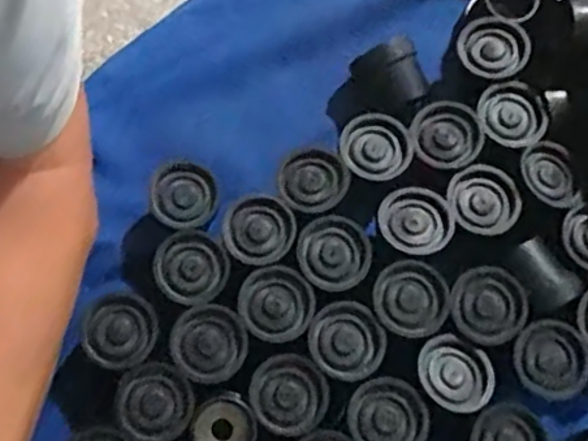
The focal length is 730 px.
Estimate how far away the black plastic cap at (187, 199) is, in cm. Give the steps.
Opposite edges: (181, 160), (181, 229)
Actual span ≈ 3.5 cm
Apparent span = 229 - 160 = 69 px
Distance = focal length × actual span / apparent span = 730 × 3.5 / 69 = 37.0 cm
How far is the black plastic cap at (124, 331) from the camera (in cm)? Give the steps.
Opposite edges: (120, 291), (120, 371)
Actual span ≈ 3.8 cm
Apparent span = 371 - 291 = 80 px
Distance = focal length × actual span / apparent span = 730 × 3.8 / 80 = 34.7 cm
